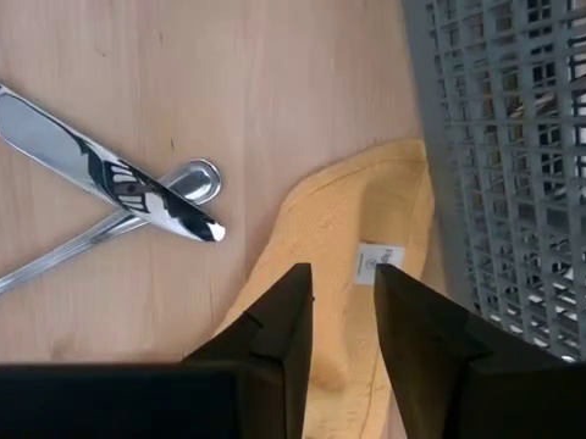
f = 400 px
Prompt: the depth at point (14, 201) in millimetres?
Response: Depth: 178mm.

Prompt: Figure out whether point (42, 100) or point (316, 139) is nearer the camera.
Response: That would be point (42, 100).

Prompt: From the camera, how far is point (329, 103) in millimetres?
Response: Depth: 207mm.

